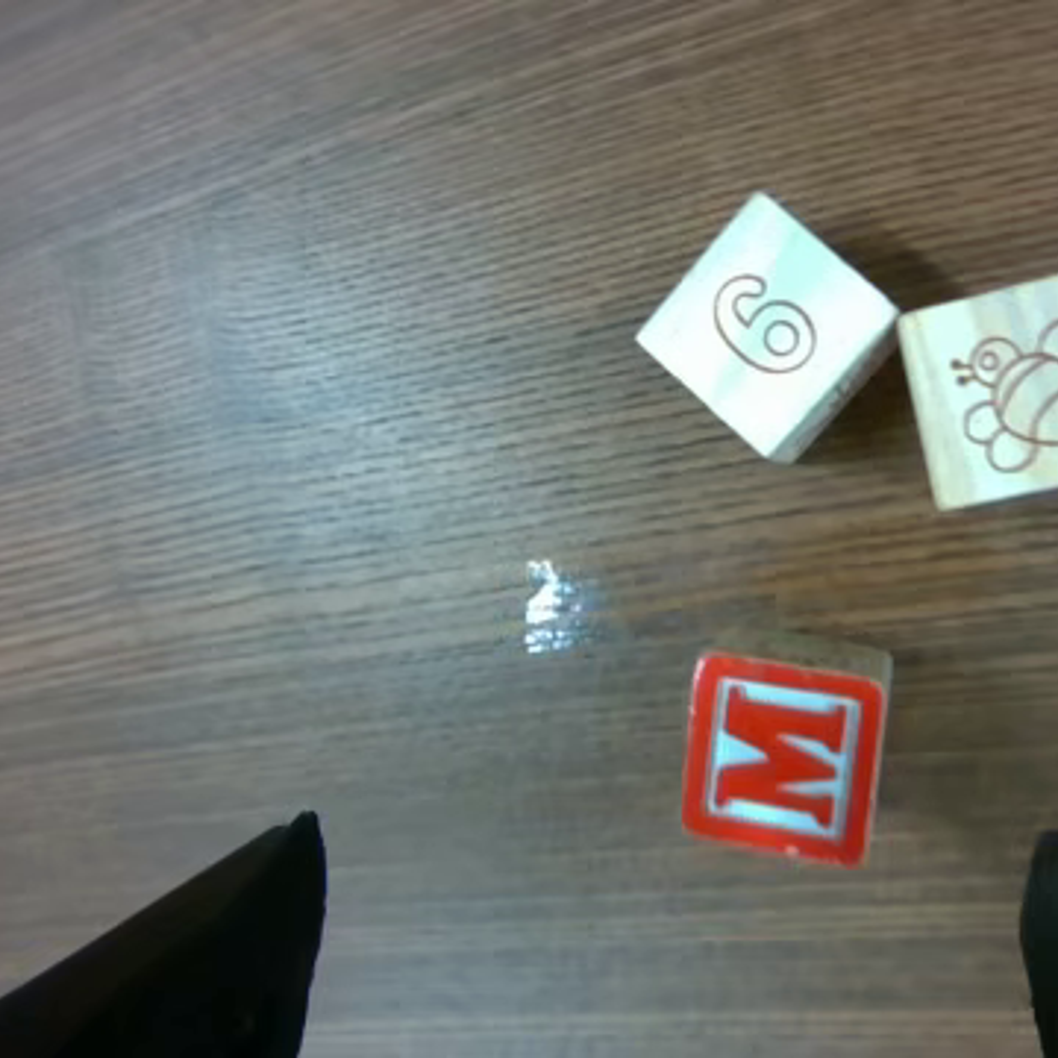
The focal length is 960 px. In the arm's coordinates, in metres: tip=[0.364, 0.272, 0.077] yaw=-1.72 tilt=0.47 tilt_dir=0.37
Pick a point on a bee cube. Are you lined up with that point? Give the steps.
Bee cube: at (1021, 383)
Spot straight below the gripper: (760, 739)
Gap right in the image ≈ 0.038 m
Gap up in the image ≈ 0.054 m
Image right, in the arm's axes = (cos(yaw), sin(yaw)) = (cos(-1.72), sin(-1.72)) = (-0.149, -0.989)
Image up, in the arm's axes = (-sin(yaw), cos(yaw)) = (0.989, -0.149)
Move = gap right × image right + gap up × image up = 0.038 × (-0.149, -0.989) + 0.054 × (0.989, -0.149) = (0.048, -0.046) m
New position = tip + move = (0.364, 0.272) + (0.048, -0.046) = (0.412, 0.226) m
Length of the move = √(0.048² + (-0.046)²) = 0.066 m
Lined up (within 0.02 m)? 0.066 ≥ 0.02, so no
